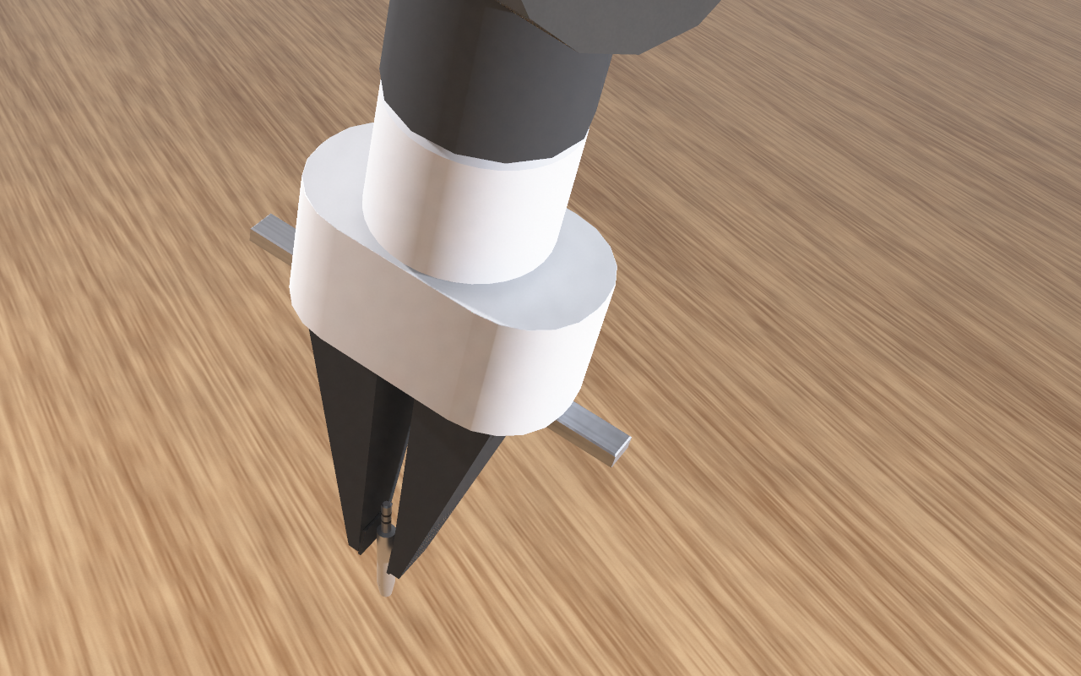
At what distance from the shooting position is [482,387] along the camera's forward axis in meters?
0.403

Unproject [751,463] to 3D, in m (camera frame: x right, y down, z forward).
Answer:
(0.147, 0.088, 1.040)

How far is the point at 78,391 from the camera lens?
0.925 m

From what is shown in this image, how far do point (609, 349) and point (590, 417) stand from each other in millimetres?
724

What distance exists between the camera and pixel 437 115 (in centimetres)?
35.2

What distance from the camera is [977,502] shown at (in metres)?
1.065

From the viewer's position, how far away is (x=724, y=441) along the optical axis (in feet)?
3.476

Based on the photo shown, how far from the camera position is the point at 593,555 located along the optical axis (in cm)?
89.3

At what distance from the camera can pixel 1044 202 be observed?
1784 mm

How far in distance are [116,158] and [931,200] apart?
0.908m

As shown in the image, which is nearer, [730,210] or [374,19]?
[730,210]

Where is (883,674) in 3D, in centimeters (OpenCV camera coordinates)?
(19.6, 19.3, 85.2)

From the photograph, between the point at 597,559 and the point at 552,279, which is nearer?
the point at 552,279

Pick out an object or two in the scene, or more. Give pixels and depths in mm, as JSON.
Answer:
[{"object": "plug", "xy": [385, 550], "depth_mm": 517}]

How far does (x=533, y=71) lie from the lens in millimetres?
338

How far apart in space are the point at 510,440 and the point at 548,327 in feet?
1.998

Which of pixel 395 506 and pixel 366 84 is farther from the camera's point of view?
pixel 366 84

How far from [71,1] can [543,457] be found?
0.933 meters
